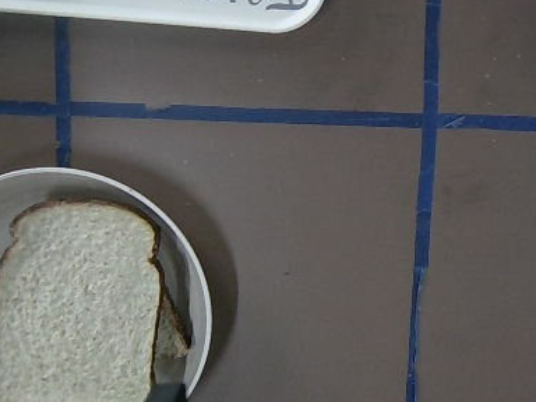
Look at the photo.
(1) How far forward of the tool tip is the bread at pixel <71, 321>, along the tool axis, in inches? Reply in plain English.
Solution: About 9.6 in along the axis.
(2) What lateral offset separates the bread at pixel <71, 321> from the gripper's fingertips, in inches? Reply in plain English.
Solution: It comes to 7.0 in left.
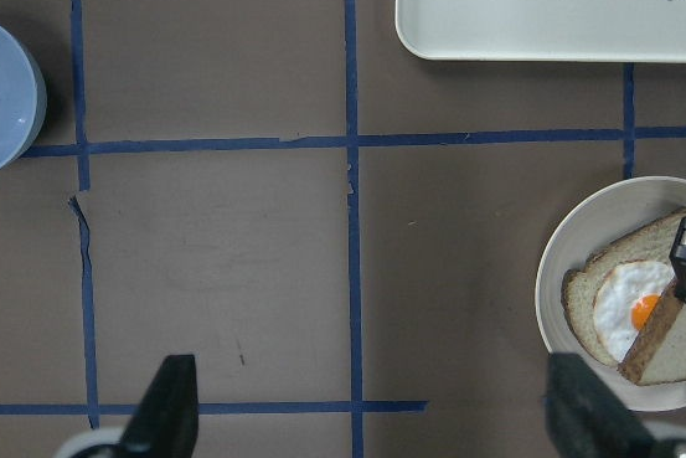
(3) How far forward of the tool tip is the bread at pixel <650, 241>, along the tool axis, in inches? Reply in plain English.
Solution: About 12.6 in along the axis.
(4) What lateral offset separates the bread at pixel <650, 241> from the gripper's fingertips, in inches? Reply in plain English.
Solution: It comes to 10.4 in right.
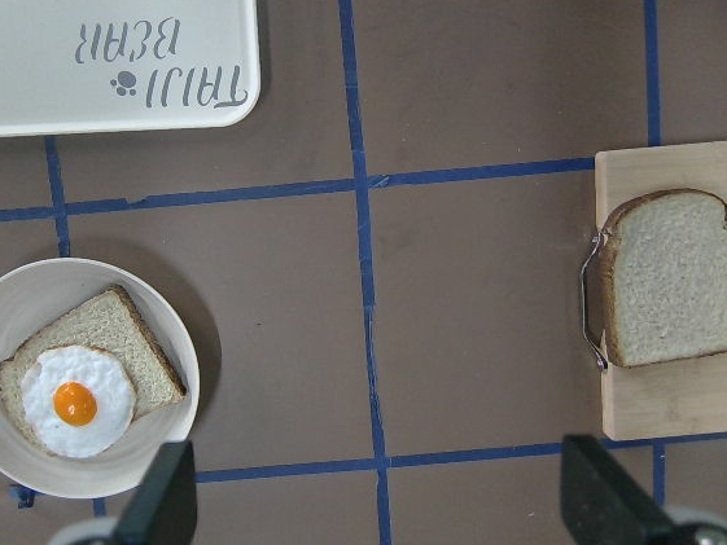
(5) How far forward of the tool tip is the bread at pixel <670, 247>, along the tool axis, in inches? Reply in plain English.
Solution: About 12.0 in along the axis.
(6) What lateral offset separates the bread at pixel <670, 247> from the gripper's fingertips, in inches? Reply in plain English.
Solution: It comes to 9.9 in right.
